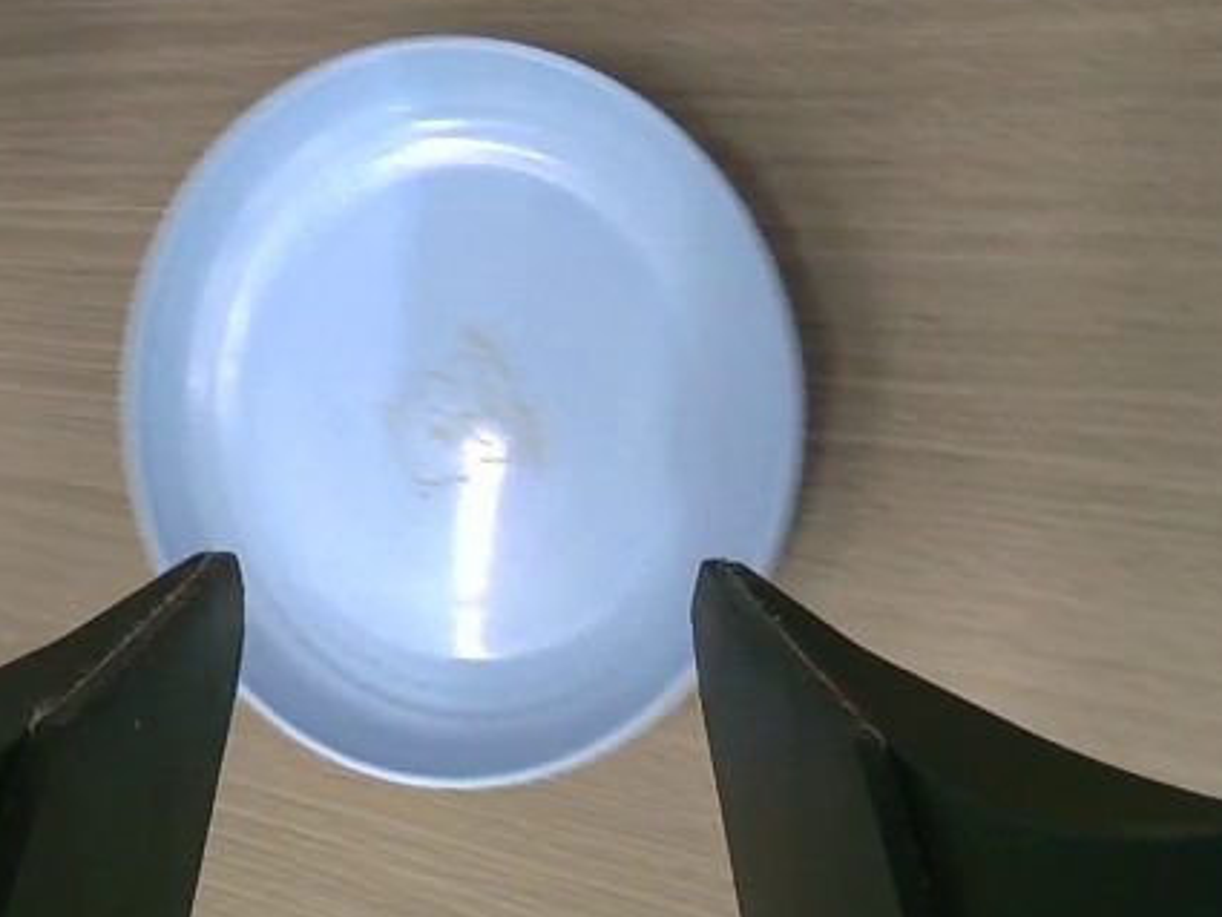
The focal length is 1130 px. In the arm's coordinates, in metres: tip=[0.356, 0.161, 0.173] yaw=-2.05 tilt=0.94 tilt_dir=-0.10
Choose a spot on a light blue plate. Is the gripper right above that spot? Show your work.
Light blue plate: pixel (464, 355)
Spot straight below the gripper: (734, 502)
Offset right in the picture ≈ -0.078 m
Offset up in the picture ≈ 0.037 m
Picture right, in the arm's axes = (cos(yaw), sin(yaw)) = (cos(-2.05), sin(-2.05)) = (-0.461, -0.887)
Picture up, in the arm's axes = (-sin(yaw), cos(yaw)) = (0.887, -0.461)
Move = offset right × picture right + offset up × picture up = -0.078 × (-0.461, -0.887) + 0.037 × (0.887, -0.461) = (0.069, 0.052) m
Target = tip + move = (0.356, 0.161) + (0.069, 0.052) = (0.425, 0.213) m
Length of the move = √(0.069² + 0.052²) = 0.086 m
Lined up (within 0.02 m)? 0.086 ≥ 0.02, so no
